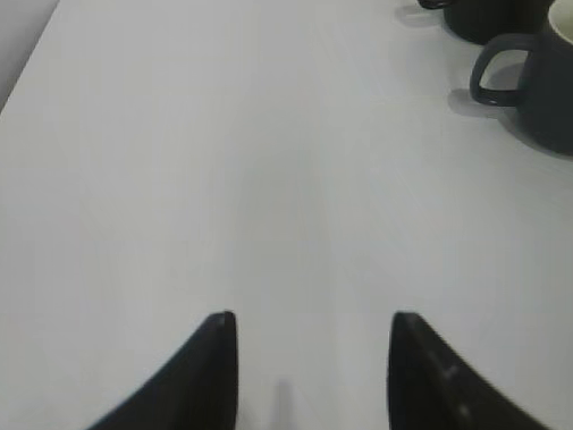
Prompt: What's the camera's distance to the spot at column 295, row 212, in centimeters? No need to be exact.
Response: about 37 cm

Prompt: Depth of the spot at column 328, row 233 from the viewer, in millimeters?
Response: about 359 mm

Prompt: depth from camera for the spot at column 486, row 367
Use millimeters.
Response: about 292 mm

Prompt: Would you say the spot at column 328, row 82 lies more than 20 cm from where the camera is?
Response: yes

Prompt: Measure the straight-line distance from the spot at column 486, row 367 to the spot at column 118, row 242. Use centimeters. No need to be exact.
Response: about 24 cm

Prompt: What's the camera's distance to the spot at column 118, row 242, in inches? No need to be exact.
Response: about 15 in

